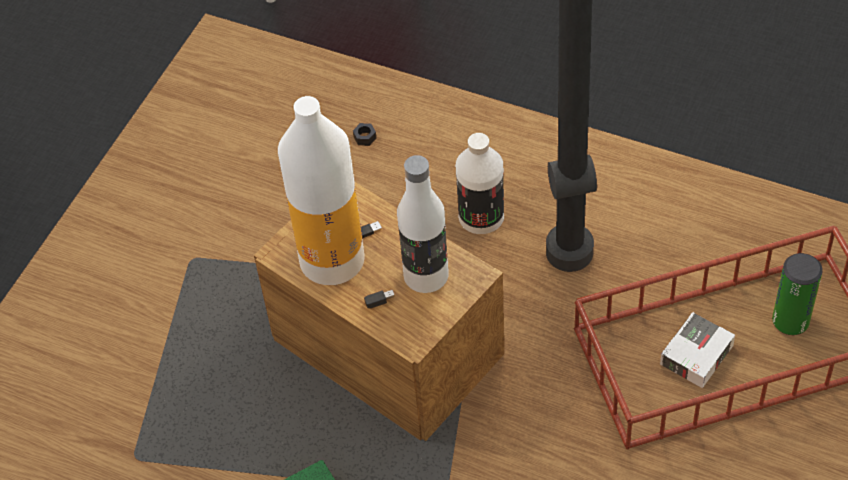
In camera coordinates, the box seen at column 697, row 350 has a depth of 2.28m.
In this image, the depth of the bottle seen at column 480, row 186 is roughly 2.36m.
In camera coordinates, the plug seen at column 378, row 298 has a depth of 2.13m.
Of point column 448, row 302 and the nut seen at column 364, row 139, the more distant from the viewpoint is the nut seen at column 364, row 139.
Along the camera's viewing axis, point column 763, row 420 is 2.24m out.
Relative to the camera, point column 431, row 163 sits at a depth of 2.54m.
From where the picture was taken, point column 580, row 385 is about 2.29m away.
